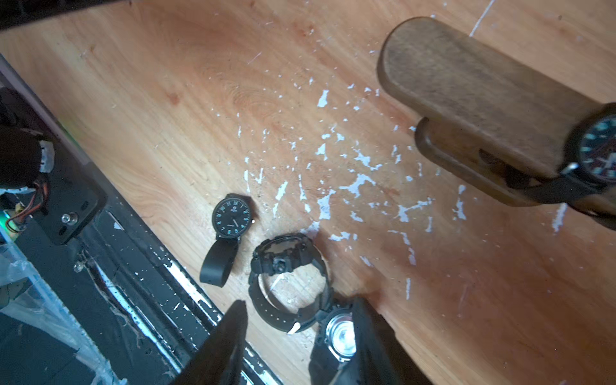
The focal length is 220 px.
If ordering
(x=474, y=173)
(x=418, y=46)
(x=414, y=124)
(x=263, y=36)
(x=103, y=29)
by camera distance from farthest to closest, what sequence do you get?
(x=103, y=29) → (x=263, y=36) → (x=414, y=124) → (x=474, y=173) → (x=418, y=46)

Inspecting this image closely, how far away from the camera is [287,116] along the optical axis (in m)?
0.205

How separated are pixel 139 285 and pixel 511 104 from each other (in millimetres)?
313

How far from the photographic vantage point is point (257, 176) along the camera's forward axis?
0.201 m

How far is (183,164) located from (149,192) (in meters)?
0.043

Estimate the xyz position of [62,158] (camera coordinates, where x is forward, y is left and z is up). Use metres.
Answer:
(0.231, 0.256, 0.029)

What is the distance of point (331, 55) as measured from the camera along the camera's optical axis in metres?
0.207

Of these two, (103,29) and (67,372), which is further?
(103,29)

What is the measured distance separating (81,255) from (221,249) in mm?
156

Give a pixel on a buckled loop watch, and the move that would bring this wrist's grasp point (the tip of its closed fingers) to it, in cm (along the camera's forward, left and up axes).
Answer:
[290, 263], offset (7.2, 0.9, -0.4)

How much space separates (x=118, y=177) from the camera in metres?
0.220

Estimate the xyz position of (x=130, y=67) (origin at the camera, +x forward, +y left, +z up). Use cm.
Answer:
(23.4, 18.6, 12.1)

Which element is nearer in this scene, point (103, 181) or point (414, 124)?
point (414, 124)

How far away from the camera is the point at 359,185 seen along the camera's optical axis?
0.189 m

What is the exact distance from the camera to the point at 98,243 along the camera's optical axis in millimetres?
214

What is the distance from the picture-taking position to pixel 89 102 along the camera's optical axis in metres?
0.236

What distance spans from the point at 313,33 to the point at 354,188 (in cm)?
14.7

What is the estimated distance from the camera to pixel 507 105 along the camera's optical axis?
123 millimetres

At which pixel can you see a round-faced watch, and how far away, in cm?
(231, 214), 18.8 cm
